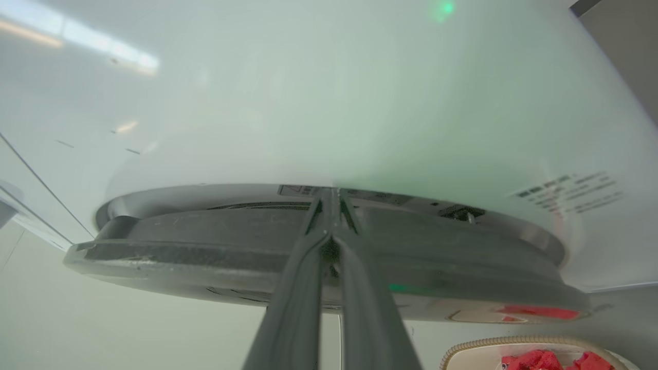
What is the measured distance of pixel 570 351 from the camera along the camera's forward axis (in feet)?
1.237

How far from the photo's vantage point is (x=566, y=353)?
0.388 metres

